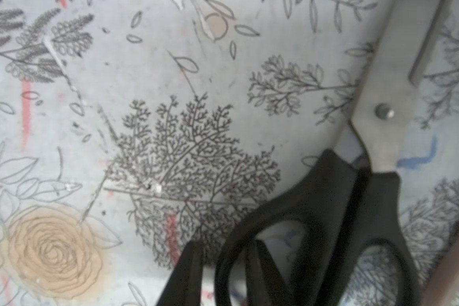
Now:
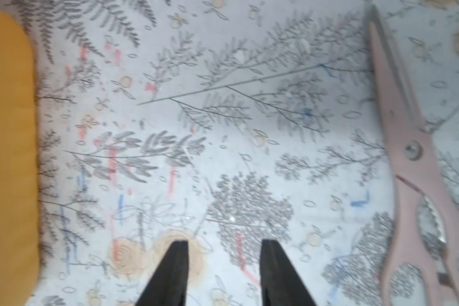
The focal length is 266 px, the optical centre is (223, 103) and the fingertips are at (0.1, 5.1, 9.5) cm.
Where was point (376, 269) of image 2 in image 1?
[422, 275]
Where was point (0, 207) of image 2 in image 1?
out of view
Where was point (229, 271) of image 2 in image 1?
[154, 276]
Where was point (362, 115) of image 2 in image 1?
out of view
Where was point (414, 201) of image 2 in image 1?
out of view
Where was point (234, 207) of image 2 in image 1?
[161, 166]
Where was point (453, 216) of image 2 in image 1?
out of view
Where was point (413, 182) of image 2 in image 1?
out of view
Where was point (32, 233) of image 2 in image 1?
out of view
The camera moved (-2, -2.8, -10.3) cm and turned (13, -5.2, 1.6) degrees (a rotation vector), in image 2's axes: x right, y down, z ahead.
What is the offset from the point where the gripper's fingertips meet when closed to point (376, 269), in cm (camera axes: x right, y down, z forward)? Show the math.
In image 1: (422, 275)
Lens distortion: small
Corrected for the turn = (422, 275) rotated by (-13, 5.2, -1.6) degrees = (520, 392)
Parallax in x = 520 - 376 = 144 px
Pixels from centre = 520 - 223 = 297 px
Depth = (focal length × move right - pixels from centre × move ahead) / parallax = (266 × (-2) - 297 × (-10.3)) / 144 = (-532 - (-3059.1)) / 144 = 2527.1 / 144 = 17.5 cm
Right of the camera ≈ 10.1 cm
Down from the camera ≈ 10.2 cm
Offset = (right, down, depth) - fingertips = (10.1, 10.2, 17.5) - (0.1, 5.1, 9.5) = (10.0, 5.1, 8.0) cm
If I closed now, would that point be between the fingertips? no
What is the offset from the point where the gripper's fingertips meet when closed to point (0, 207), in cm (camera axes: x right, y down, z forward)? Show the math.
In image 1: out of view, so can't triangulate
Depth by eye ≈ 16.7 cm
Right of the camera ≈ -14.1 cm
Down from the camera ≈ 6.1 cm
Offset = (right, down, depth) - fingertips = (-14.1, 6.1, 16.7) - (0.1, 5.1, 9.5) = (-14.2, 1.0, 7.2) cm
If I closed now, would that point be between the fingertips? no
